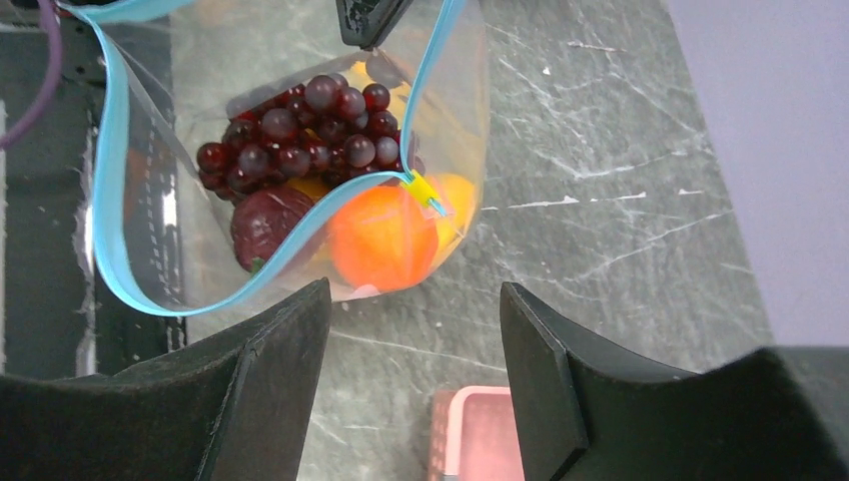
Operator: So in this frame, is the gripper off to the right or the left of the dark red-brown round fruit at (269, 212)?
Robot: right
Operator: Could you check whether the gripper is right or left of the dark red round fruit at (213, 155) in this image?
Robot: right
